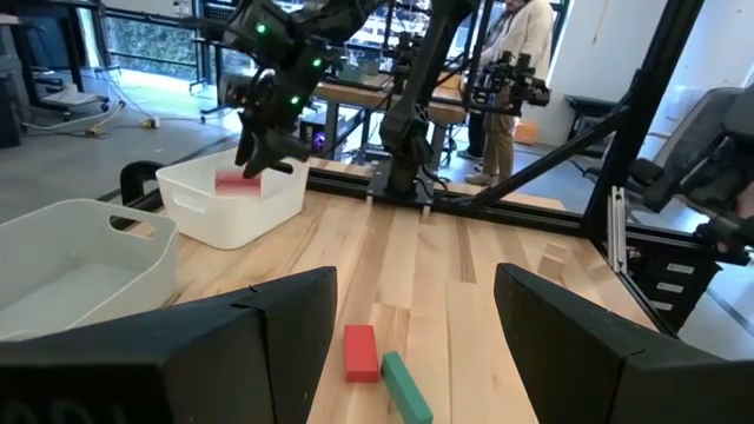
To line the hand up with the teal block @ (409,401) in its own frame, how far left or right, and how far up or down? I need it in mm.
right: 13 mm, then down: 196 mm

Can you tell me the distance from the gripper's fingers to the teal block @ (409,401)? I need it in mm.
246 mm

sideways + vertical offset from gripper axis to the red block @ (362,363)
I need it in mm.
left: 28 mm, then down: 195 mm

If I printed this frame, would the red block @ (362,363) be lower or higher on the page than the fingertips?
lower

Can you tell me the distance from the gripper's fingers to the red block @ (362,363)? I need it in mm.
274 mm

